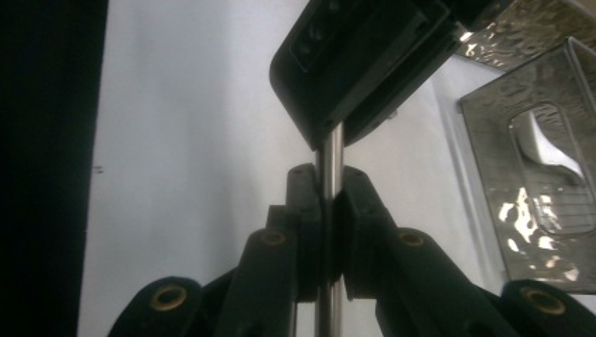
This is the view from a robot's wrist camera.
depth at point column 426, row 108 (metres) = 0.224
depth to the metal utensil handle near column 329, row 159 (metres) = 0.077
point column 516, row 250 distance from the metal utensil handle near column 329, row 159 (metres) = 0.196
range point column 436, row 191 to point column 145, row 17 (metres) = 0.192
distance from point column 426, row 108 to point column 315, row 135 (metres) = 0.183
